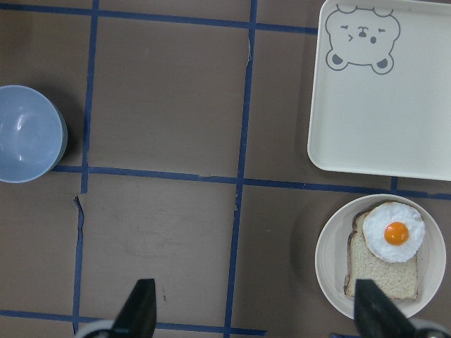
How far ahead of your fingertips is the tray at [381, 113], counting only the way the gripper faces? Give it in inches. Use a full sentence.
Along the gripper's pointing direction, the tray at [381, 113] lies ahead of the fingertips by 13.9 inches.
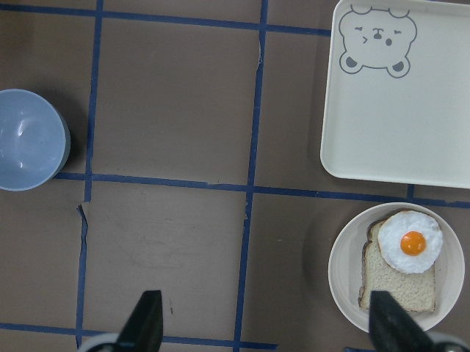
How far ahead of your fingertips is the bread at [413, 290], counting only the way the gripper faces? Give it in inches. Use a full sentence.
Along the gripper's pointing direction, the bread at [413, 290] lies ahead of the fingertips by 12.5 inches.
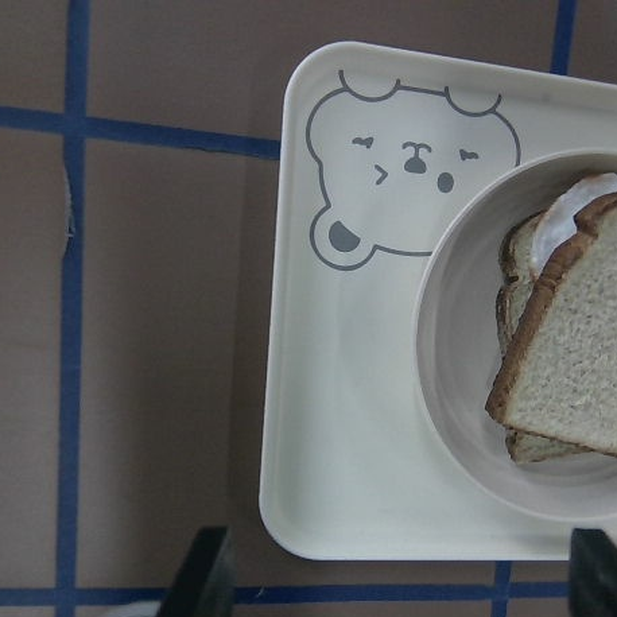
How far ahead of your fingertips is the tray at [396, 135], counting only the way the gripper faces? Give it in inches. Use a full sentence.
Along the gripper's pointing direction, the tray at [396, 135] lies ahead of the fingertips by 7.7 inches.
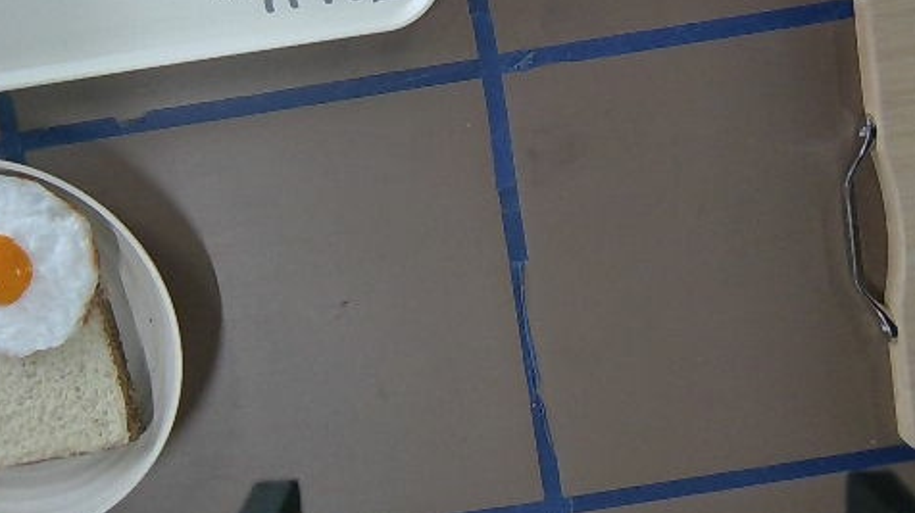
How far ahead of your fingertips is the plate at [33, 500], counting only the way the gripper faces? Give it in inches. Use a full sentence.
Along the gripper's pointing direction, the plate at [33, 500] lies ahead of the fingertips by 11.4 inches.
